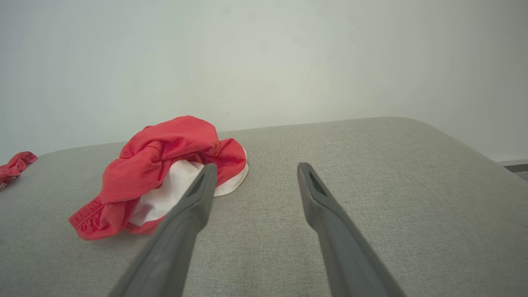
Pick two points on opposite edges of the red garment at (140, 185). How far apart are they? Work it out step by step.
Physical size: about 19.0 cm
Edge pixels: (75, 229), (216, 134)
Size in pixels = sqrt((216 - 75)^2 + (229 - 134)^2) = 170 px
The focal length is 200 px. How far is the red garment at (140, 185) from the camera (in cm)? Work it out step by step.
Distance = focal length * physical size / size in pixels = 200 * 19.0 / 170 = 22.4 cm
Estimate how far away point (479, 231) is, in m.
0.195
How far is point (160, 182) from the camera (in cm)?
21.3
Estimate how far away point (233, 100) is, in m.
0.621
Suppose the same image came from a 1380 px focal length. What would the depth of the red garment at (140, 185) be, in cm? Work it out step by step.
Distance = focal length * physical size / size in pixels = 1380 * 19.0 / 170 = 154.2 cm
